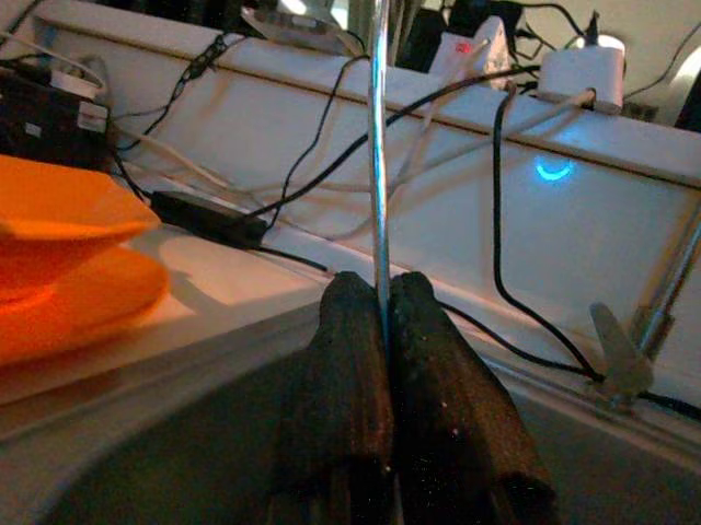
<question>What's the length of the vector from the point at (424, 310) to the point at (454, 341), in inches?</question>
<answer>0.4 in</answer>
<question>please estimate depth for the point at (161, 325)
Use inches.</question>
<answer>10.8 in</answer>
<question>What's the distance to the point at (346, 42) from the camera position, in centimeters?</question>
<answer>45.2 cm</answer>
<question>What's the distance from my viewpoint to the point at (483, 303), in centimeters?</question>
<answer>44.4 cm</answer>
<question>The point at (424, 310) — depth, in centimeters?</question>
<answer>7.9 cm</answer>
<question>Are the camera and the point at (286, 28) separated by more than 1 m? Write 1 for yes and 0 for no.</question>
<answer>0</answer>
